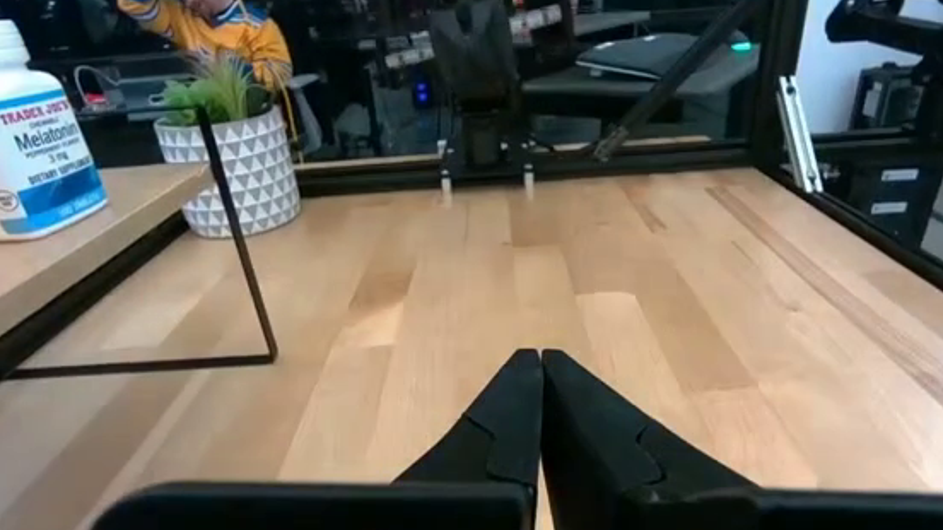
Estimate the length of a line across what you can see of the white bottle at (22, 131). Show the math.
Actual size ≈ 8.5 cm
Opposite edges: (22, 38), (22, 238)
Size in pixels = 238 − 38 = 200 px
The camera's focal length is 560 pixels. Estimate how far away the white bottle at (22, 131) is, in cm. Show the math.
Depth = focal length × actual size ÷ size in pixels = 560 × 8.5 ÷ 200 = 23.8 cm
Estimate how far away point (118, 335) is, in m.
0.448
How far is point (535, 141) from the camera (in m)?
0.760
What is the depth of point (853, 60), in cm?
266.8
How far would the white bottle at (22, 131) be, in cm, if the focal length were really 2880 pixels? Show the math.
Depth = focal length × actual size ÷ size in pixels = 2880 × 8.5 ÷ 200 = 122.4 cm
